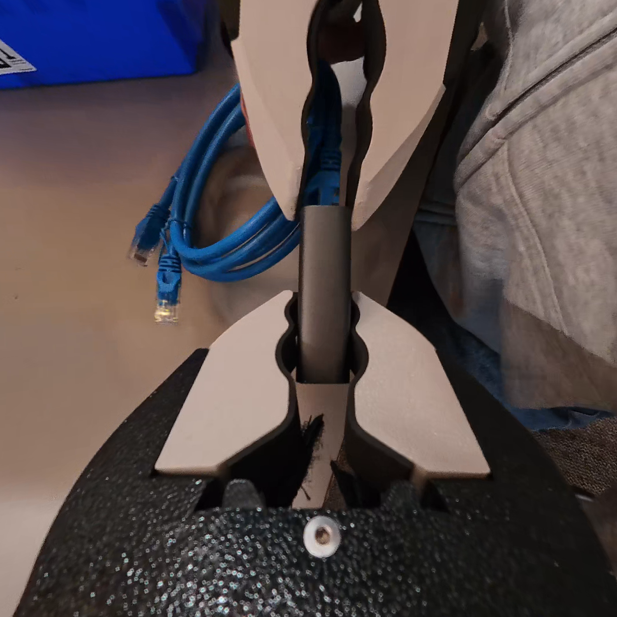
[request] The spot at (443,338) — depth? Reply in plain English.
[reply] 289 mm.
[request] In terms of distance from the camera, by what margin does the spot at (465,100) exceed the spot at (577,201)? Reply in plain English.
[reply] Depth difference is 90 mm.
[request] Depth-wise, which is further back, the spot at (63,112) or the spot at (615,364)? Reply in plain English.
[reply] The more distant is the spot at (63,112).
